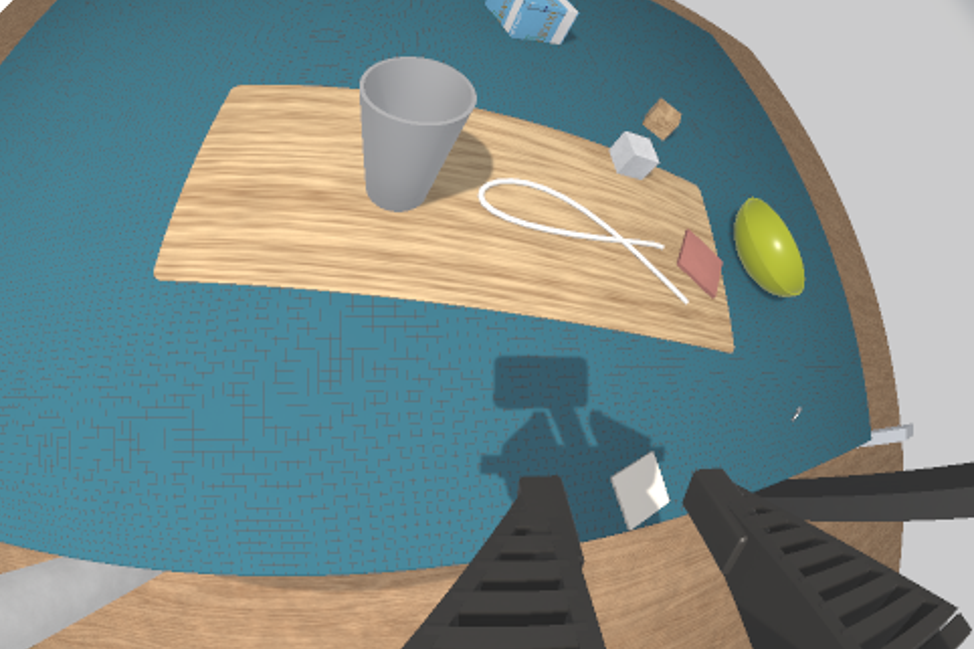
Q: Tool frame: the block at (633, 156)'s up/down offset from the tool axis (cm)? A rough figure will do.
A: 13 up
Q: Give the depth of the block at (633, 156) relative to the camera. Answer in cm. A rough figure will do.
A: 37
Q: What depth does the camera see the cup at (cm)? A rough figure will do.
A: 23
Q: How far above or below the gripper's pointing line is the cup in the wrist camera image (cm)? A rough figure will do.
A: 10 up
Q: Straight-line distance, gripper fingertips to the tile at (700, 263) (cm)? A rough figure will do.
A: 43
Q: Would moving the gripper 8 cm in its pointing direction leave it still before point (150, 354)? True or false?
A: True.
